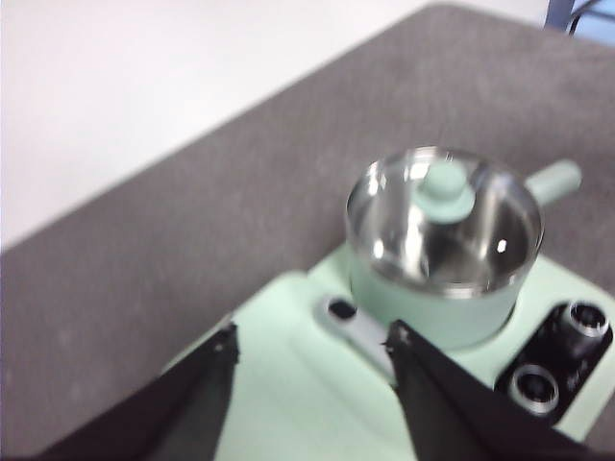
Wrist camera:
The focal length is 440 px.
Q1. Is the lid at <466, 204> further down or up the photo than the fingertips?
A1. up

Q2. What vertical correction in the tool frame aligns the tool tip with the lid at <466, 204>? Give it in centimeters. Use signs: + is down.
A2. 3.0

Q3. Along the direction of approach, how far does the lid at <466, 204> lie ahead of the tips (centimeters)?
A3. 22.5

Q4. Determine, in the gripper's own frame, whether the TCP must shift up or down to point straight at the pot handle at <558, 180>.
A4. down

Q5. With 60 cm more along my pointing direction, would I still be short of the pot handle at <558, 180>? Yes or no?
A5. no

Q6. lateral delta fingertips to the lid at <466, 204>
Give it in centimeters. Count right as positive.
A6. 11.8

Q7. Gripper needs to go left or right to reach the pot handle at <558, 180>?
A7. right

